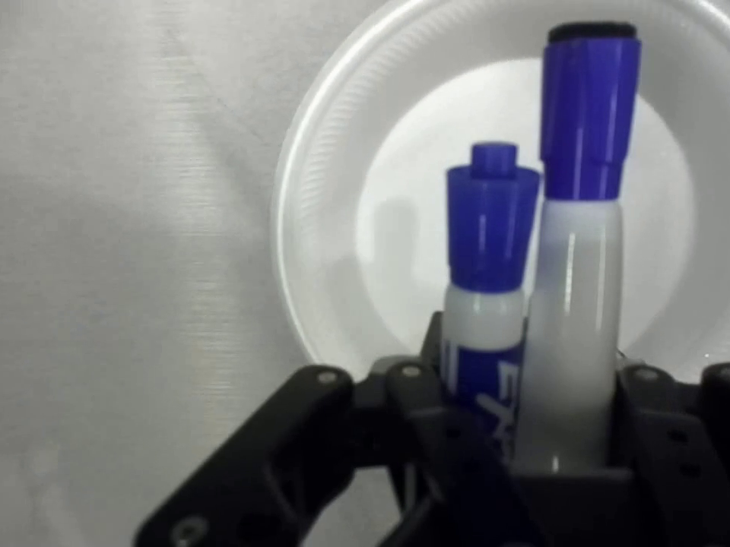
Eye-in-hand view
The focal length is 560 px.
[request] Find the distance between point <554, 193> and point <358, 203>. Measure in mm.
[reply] About 154 mm.
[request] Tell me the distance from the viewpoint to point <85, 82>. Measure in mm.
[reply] About 259 mm.
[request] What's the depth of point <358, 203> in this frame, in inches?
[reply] About 10.2 in.
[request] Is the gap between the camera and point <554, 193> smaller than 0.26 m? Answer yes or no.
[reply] Yes.
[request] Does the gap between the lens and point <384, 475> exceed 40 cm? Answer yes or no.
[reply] No.
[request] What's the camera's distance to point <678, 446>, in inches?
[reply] About 3.7 in.
